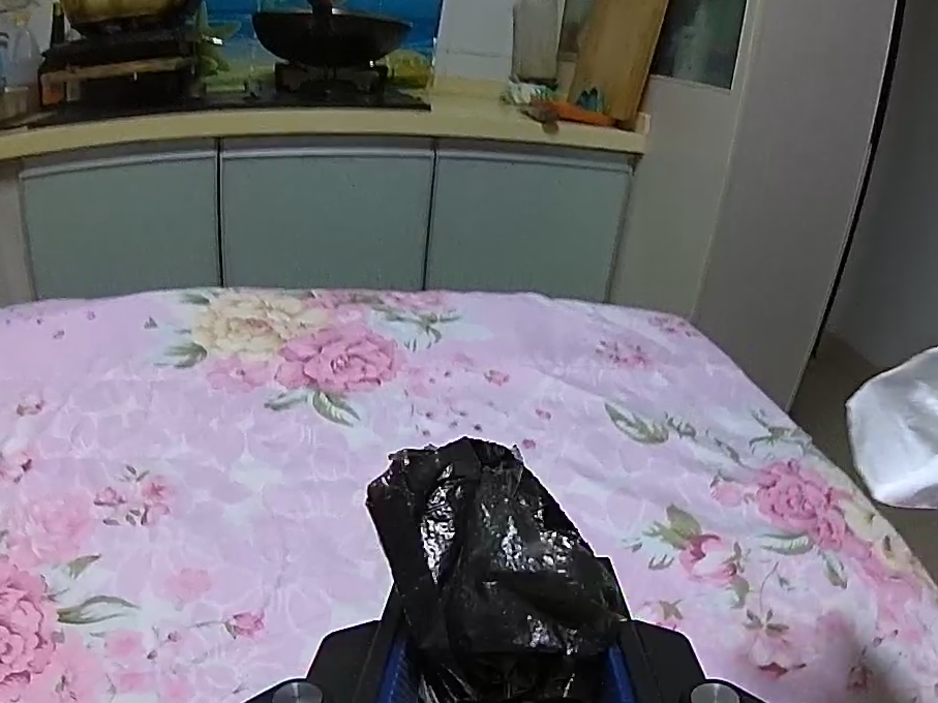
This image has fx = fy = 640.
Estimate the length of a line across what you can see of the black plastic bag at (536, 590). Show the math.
Actual size ≈ 3.4 cm
Opposite edges: (404, 619), (612, 574)
Apparent size = √((612 − 404)² + (619 − 574)²) = 213 px
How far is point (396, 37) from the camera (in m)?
1.07
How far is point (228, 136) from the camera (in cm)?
87.4
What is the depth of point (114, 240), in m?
0.89
